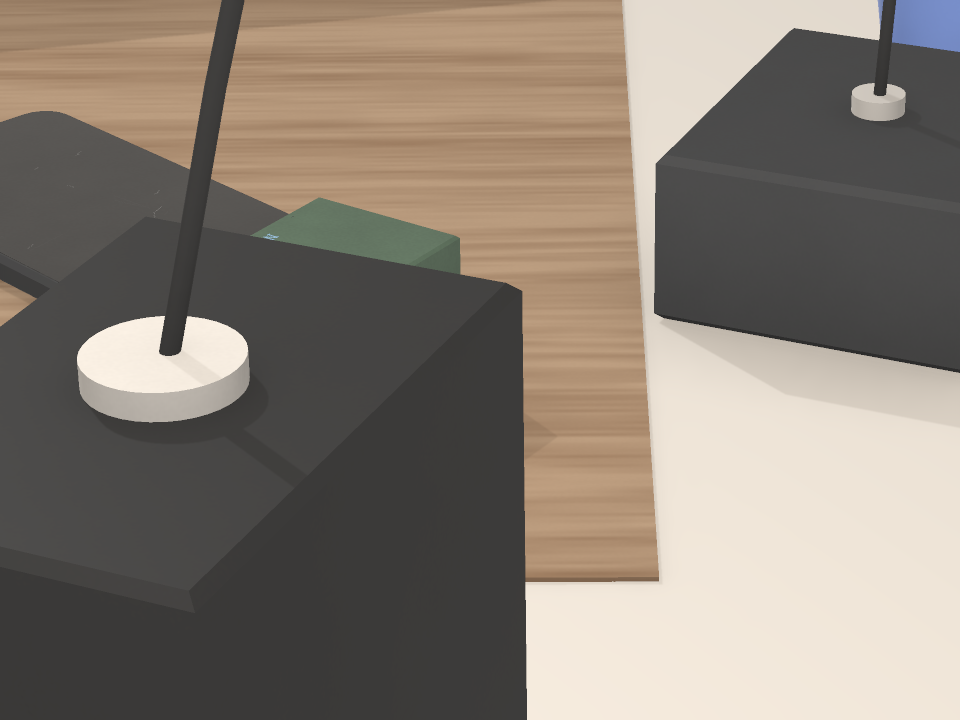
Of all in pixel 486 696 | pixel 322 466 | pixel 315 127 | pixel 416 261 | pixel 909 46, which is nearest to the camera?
pixel 322 466

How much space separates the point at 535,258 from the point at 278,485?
40.0 centimetres

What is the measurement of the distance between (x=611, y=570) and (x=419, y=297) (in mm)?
204

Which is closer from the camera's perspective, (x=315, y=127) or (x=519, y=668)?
(x=519, y=668)

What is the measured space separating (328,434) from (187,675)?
5.2 centimetres

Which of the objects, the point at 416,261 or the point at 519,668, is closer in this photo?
the point at 519,668

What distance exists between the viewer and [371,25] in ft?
3.318

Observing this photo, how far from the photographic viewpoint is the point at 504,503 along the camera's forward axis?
20.80 inches

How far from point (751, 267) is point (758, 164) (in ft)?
0.089

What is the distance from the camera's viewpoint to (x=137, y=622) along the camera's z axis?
435mm

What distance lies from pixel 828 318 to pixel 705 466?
0.228 feet

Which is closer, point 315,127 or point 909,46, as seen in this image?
point 909,46

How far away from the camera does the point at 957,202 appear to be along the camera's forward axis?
770mm

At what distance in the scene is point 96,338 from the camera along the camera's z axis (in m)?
0.490

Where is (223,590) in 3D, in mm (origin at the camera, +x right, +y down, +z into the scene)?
(-36, 32, 436)

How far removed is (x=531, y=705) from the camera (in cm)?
65.8

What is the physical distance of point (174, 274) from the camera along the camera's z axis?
48.0 cm

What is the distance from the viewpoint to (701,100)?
95.3 cm

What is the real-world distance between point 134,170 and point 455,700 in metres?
0.393

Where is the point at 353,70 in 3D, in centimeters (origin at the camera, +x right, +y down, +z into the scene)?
(-4.0, -9.0, 97.7)

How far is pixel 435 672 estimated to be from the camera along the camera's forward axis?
51.4 centimetres

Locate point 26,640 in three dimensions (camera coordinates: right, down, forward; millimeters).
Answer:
(-65, 40, 446)

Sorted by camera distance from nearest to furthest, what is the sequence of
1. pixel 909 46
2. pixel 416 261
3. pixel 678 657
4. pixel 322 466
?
pixel 322 466 < pixel 678 657 < pixel 416 261 < pixel 909 46
